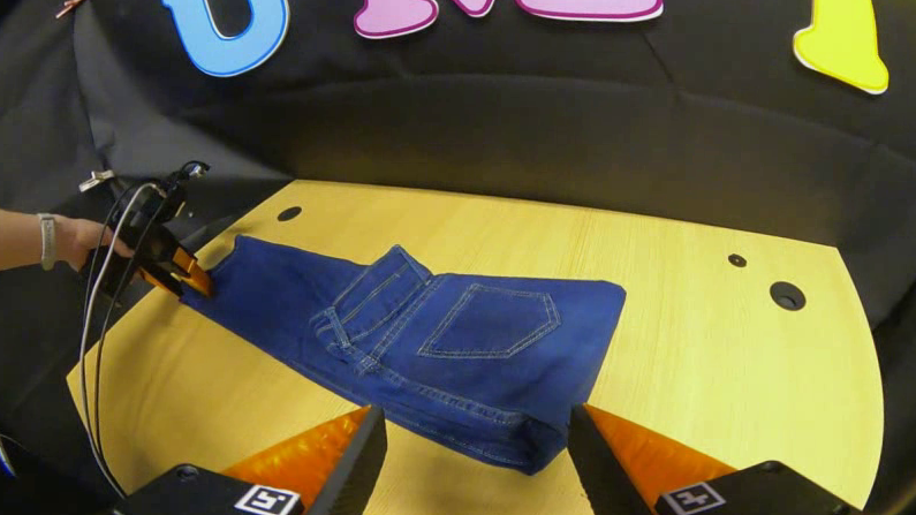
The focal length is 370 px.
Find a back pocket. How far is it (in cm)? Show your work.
Location: (497, 322)
Endpoints: (441, 321), (560, 321)
Size in the image = 560 − 441 = 119 px
Real size ≈ 12.4 cm
Depth = focal length × real size / size in the image = 370 × 12.4 / 119 = 38.6 cm
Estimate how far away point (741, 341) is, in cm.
30.1
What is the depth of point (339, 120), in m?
0.576
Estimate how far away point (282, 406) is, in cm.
32.9
